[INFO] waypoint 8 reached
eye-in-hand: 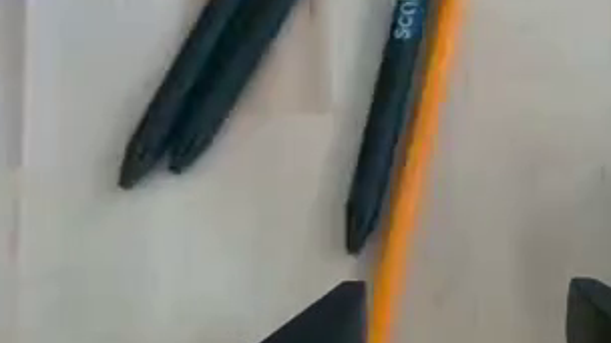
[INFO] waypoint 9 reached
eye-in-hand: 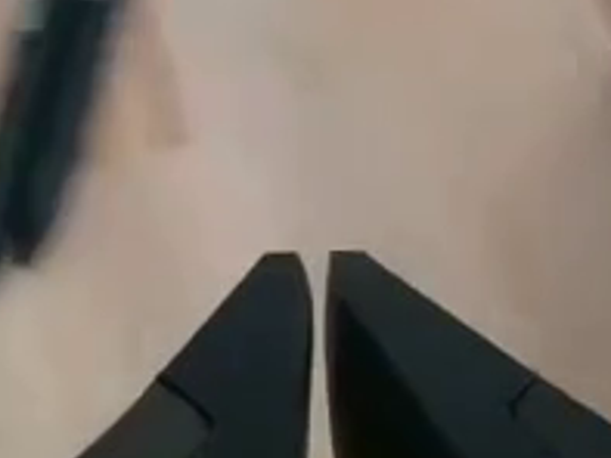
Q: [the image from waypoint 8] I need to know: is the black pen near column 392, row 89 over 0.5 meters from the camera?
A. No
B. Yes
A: A
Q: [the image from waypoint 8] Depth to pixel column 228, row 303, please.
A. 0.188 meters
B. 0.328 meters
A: A
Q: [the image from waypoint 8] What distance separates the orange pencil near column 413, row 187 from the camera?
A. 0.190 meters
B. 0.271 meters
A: A
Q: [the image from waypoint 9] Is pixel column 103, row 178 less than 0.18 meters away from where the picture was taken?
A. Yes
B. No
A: B
